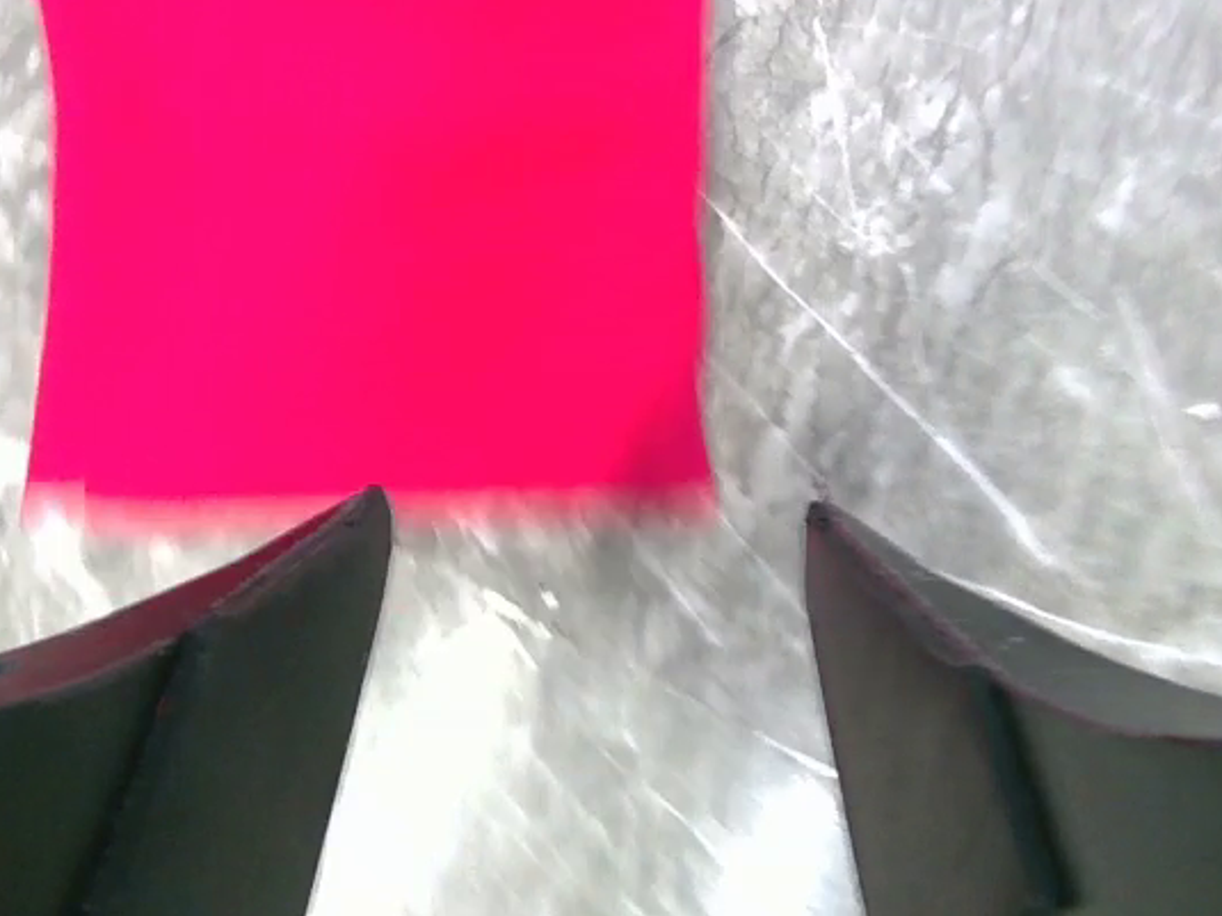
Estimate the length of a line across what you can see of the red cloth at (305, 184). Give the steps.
Actual size ≈ 23.9 cm
Edges: (56, 186), (697, 181)
Size in pixels = √((697 - 56)² + (186 - 181)²) = 641 px
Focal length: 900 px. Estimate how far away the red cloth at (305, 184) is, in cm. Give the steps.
Depth = focal length × actual size / size in pixels = 900 × 23.9 / 641 = 33.6 cm
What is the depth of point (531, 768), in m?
0.297
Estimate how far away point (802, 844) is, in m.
0.293
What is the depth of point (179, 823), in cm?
8.2
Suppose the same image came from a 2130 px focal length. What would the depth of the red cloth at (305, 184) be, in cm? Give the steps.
Depth = focal length × actual size / size in pixels = 2130 × 23.9 / 641 = 79.4 cm
